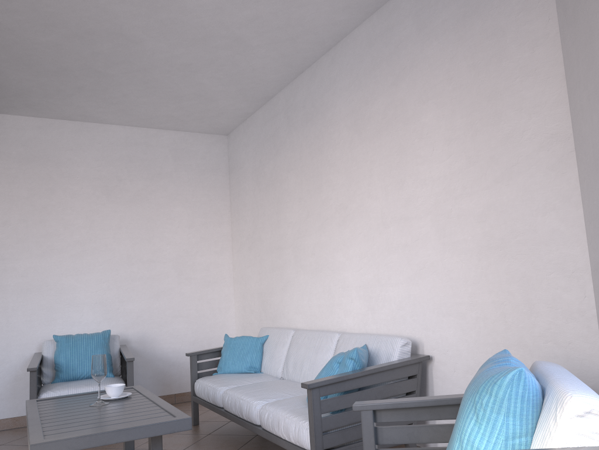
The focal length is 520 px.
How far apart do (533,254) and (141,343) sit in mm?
4039

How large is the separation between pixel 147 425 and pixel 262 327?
8.77ft

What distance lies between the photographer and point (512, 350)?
252 centimetres

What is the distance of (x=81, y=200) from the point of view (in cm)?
516

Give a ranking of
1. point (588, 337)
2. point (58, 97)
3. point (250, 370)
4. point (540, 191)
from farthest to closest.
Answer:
1. point (58, 97)
2. point (250, 370)
3. point (540, 191)
4. point (588, 337)

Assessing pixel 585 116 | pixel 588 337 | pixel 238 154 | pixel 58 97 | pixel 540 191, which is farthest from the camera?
pixel 238 154

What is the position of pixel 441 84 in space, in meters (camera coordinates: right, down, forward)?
(0.81, -0.80, 2.96)

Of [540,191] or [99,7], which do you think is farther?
[99,7]

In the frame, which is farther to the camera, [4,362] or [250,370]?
[4,362]

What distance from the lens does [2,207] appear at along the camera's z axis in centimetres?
483

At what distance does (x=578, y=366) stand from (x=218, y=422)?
3.07m

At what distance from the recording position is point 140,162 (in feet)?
18.0

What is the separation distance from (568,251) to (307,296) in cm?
238

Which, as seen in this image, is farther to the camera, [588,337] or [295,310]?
[295,310]

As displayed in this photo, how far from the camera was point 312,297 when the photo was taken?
13.9 feet

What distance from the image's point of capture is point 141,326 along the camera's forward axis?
207 inches

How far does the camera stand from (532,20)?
7.99 ft

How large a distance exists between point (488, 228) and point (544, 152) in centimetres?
47

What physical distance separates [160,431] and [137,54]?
2.75m

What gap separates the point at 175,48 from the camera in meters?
3.86

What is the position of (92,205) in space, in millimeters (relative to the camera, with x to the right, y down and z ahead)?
(-2077, -191, 5211)

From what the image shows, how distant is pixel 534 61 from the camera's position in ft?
7.95

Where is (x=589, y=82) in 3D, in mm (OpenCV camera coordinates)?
(1080, -530, 1929)
